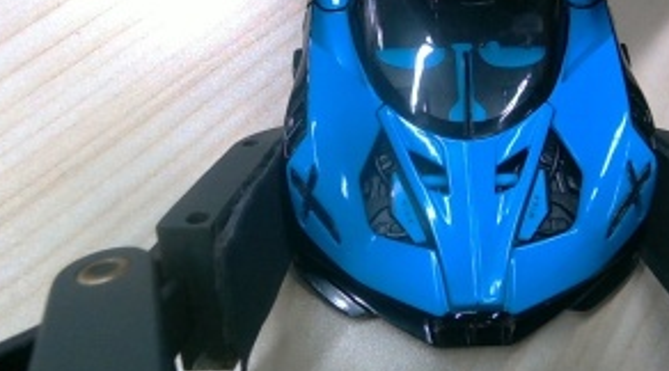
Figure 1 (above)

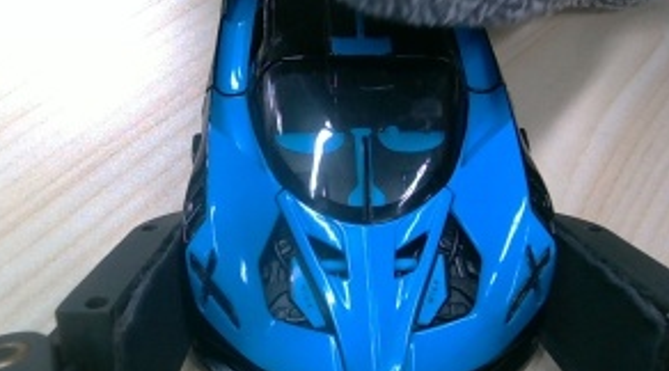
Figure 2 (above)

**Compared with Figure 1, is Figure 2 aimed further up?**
yes

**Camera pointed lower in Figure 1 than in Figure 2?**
yes

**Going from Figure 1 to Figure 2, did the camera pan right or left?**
right

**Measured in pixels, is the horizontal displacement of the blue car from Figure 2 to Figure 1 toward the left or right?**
right

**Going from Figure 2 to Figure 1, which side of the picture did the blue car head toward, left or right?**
right

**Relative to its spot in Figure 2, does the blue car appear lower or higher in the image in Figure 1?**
higher

